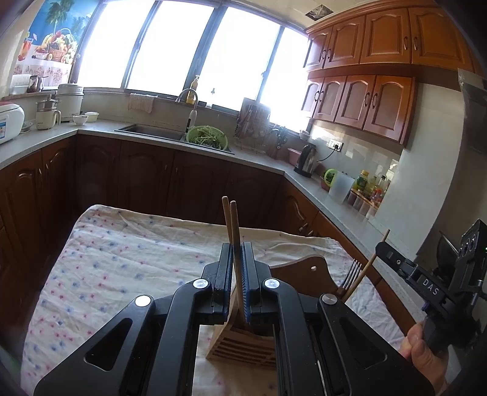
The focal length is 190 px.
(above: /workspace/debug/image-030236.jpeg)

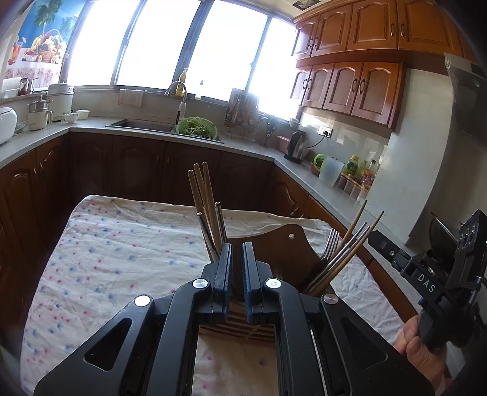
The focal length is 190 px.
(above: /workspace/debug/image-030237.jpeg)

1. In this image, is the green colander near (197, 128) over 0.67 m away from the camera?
Yes.
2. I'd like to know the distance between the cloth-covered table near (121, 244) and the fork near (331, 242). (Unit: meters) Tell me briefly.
approx 0.37 m
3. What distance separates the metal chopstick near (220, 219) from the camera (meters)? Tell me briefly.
Roughly 0.15 m from the viewpoint.
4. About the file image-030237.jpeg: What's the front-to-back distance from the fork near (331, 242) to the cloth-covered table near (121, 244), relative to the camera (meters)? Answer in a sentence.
It's 0.11 m farther away.
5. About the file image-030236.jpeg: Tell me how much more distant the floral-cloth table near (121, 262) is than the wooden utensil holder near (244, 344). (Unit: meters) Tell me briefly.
Roughly 0.14 m.
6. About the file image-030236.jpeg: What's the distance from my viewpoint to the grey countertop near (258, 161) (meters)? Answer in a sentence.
That's 1.25 m.
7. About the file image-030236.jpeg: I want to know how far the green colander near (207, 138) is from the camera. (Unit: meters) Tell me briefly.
Approximately 1.32 m.
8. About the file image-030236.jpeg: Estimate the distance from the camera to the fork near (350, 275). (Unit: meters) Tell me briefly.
0.19 m from the camera.
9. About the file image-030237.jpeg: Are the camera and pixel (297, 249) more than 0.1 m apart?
Yes.
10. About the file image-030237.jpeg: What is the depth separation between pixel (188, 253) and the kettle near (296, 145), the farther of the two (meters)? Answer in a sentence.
The gap is 0.94 m.
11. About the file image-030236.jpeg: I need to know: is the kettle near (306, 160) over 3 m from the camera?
No.
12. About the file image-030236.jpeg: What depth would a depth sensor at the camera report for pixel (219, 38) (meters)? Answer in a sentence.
That's 1.34 m.
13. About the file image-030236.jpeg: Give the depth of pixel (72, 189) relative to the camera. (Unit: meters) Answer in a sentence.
It's 0.98 m away.
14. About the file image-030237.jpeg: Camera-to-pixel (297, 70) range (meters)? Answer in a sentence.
It's 1.48 m away.
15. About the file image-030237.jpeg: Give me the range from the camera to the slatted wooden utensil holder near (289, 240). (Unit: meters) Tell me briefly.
Looks like 0.21 m.
